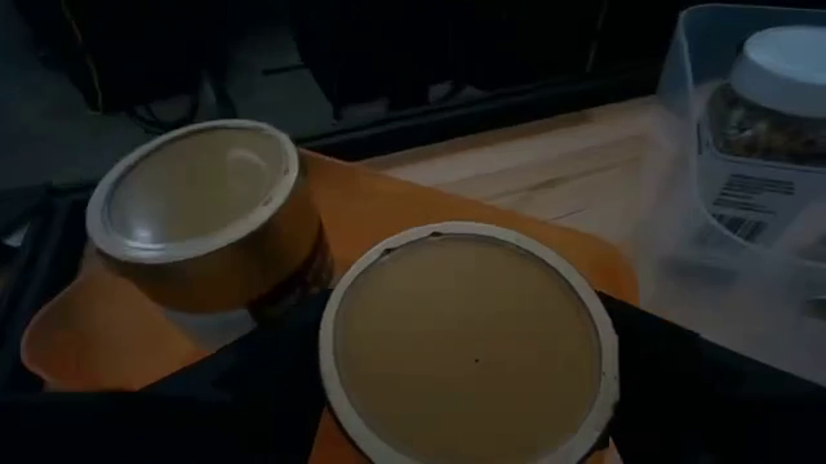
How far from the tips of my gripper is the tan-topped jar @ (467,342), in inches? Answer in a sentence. It measures 1.1 inches.
